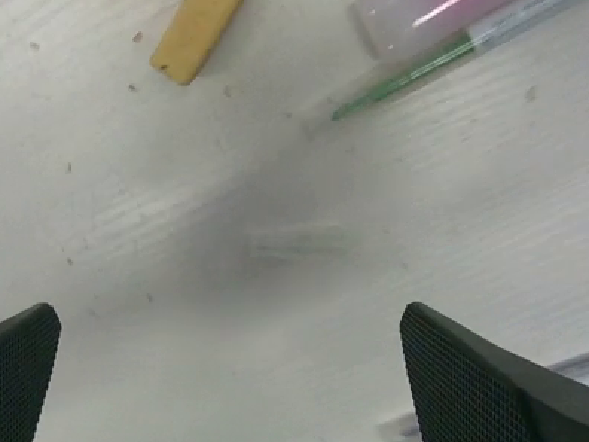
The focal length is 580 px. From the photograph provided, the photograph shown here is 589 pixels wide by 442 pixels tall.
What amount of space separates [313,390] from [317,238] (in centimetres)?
6.5

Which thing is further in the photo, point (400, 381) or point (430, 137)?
point (400, 381)

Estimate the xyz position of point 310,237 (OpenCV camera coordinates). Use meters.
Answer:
(0.005, 0.006, 0.203)

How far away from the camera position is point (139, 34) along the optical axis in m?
0.179

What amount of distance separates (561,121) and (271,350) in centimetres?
12.7

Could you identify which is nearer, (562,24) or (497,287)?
(562,24)

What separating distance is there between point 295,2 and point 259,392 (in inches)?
5.65

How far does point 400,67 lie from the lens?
7.19 inches

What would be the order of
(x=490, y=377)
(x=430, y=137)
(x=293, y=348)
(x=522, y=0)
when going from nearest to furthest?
1. (x=490, y=377)
2. (x=522, y=0)
3. (x=430, y=137)
4. (x=293, y=348)

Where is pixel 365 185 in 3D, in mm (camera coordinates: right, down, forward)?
(23, -12, 197)

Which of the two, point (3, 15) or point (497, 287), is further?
point (497, 287)

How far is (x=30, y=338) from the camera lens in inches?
5.10

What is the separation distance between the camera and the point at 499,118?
18.9cm

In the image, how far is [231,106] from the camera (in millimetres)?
187

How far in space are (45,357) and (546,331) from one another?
173 mm

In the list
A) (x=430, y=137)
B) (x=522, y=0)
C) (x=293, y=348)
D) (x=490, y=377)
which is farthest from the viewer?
(x=293, y=348)

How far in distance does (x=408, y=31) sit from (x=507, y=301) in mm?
103

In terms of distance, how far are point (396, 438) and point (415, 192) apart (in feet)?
0.344

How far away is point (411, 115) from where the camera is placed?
188mm

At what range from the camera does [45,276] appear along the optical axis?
209 millimetres

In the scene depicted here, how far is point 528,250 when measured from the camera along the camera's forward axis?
0.205m

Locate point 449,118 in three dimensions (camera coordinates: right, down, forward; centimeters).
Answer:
(4.9, -3.2, 18.9)

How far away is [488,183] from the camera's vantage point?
197 millimetres
